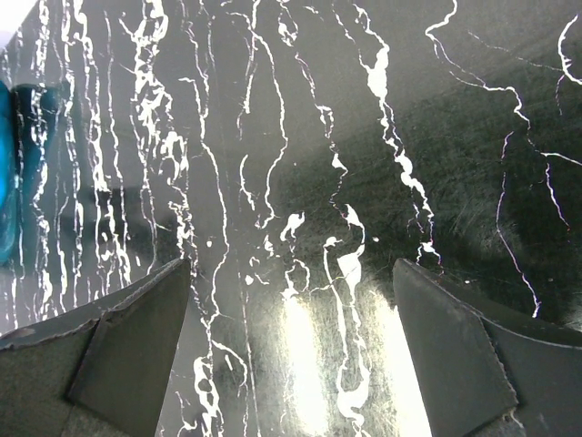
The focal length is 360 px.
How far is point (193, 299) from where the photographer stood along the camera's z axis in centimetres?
28.4

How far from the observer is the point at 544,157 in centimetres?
15.1

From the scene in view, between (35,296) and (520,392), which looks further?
(35,296)

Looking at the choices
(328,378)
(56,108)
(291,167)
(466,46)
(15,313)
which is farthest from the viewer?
(15,313)

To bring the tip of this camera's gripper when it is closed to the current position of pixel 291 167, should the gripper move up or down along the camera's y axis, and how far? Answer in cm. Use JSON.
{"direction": "up", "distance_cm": 5.5}

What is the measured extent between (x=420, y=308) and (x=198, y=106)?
240 millimetres

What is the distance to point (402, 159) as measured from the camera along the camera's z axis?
0.188m

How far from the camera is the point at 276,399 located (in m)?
0.232

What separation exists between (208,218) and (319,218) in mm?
101

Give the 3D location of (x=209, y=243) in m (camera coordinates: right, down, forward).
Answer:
(-0.065, 0.016, 0.274)

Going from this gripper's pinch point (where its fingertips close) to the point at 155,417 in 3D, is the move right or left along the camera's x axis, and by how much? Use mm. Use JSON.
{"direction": "left", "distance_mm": 43}

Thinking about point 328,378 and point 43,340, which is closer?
point 43,340

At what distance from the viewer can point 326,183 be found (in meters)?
0.215

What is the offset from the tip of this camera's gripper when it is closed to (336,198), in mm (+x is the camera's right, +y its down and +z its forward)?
(26, -33, 61)

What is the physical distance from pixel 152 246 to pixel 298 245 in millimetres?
162

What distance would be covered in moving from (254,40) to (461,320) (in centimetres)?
23.7

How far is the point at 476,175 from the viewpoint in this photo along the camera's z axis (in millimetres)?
166

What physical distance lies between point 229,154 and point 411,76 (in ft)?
0.452

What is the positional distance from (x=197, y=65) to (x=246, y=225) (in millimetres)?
144

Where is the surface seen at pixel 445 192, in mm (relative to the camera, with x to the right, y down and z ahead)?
(74, -15, 175)

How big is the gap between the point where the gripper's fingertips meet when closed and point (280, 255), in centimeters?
8.5

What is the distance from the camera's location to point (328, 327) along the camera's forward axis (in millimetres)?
210

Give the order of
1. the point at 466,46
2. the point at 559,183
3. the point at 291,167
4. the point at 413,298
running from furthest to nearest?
1. the point at 291,167
2. the point at 466,46
3. the point at 559,183
4. the point at 413,298

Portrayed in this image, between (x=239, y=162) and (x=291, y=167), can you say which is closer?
(x=291, y=167)

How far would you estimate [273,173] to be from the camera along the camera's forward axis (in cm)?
24.0

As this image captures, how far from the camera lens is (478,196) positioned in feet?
0.543

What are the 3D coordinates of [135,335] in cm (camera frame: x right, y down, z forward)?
(-4.5, 3.2, 9.9)
